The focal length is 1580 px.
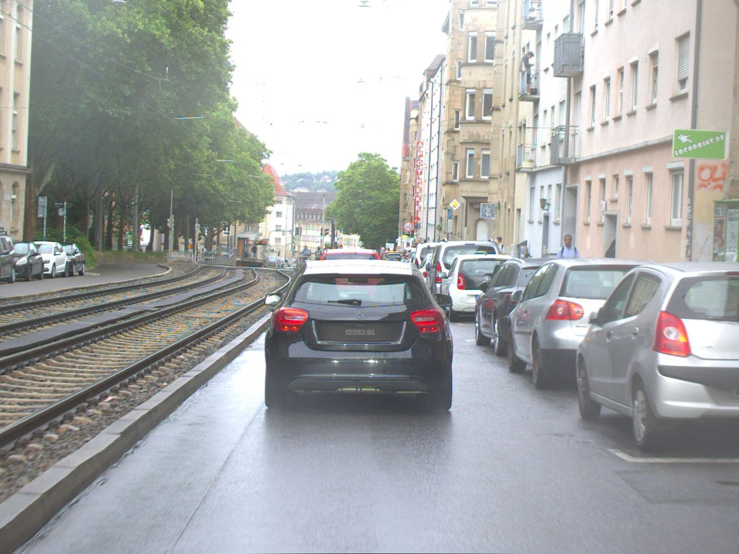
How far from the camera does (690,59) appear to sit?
111ft

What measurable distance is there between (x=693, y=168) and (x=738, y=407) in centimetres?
2221

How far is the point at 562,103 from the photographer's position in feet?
186

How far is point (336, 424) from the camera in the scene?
555 inches

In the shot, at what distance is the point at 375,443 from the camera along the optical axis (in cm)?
1255

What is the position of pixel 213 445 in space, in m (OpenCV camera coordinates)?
(-1.21, 1.29, 12.25)

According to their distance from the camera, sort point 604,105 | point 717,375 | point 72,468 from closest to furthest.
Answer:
point 72,468, point 717,375, point 604,105

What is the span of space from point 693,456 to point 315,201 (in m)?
4.23

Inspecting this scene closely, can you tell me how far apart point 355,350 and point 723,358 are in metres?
3.46

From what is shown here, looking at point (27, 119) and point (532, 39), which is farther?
point (27, 119)

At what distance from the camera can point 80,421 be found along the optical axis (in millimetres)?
13636

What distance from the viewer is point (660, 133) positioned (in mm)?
36946

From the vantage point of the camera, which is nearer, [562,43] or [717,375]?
[717,375]

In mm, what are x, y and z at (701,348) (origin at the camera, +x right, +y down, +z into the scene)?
(2483, 529, 11843)

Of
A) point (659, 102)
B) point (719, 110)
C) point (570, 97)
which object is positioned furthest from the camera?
point (570, 97)

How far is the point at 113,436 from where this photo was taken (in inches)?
468

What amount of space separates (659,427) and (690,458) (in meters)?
0.32

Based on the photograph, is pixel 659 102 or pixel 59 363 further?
pixel 659 102

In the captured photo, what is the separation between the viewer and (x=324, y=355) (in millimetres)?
14074

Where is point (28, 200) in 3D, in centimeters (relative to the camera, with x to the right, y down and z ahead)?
(-1646, -367, 7635)

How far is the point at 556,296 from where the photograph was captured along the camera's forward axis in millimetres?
17549

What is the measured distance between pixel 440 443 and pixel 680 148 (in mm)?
23090

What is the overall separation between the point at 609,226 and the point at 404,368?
30.7 metres
